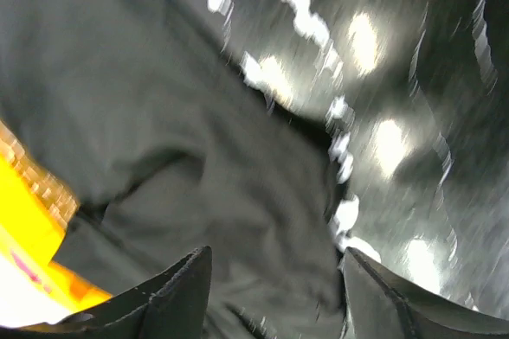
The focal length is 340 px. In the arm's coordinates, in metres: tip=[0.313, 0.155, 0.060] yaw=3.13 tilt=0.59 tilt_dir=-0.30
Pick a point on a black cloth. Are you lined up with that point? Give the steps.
Black cloth: at (122, 97)
Going straight down, the gripper lands at: (330, 192)
Error right in the image ≈ -0.160 m
Error up in the image ≈ 0.021 m
Image right, in the arm's axes = (cos(yaw), sin(yaw)) = (cos(3.13), sin(3.13)) = (-1.000, 0.012)
Image up, in the arm's axes = (-sin(yaw), cos(yaw)) = (-0.012, -1.000)
Move = error right * image right + error up * image up = -0.160 * (-1.000, 0.012) + 0.021 * (-0.012, -1.000) = (0.160, -0.023) m
Goal = tip + move = (0.313, 0.155) + (0.160, -0.023) = (0.473, 0.132) m
Distance to move = sqrt(0.160^2 + (-0.023)^2) = 0.162 m
Lined up (within 0.02 m)? 0.162 >= 0.02, so no
